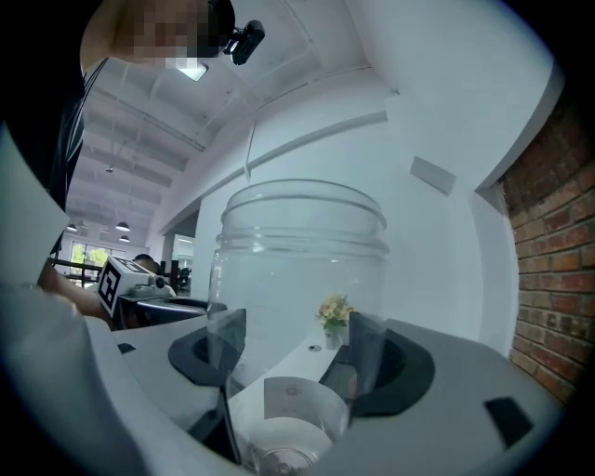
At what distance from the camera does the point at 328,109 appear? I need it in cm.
87.5 centimetres
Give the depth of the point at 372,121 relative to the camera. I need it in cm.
73.4 centimetres
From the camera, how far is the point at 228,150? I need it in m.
1.561 metres
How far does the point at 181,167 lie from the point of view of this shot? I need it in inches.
110.1 inches
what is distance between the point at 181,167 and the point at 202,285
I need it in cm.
341.8 centimetres
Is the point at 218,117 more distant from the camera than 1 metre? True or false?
true
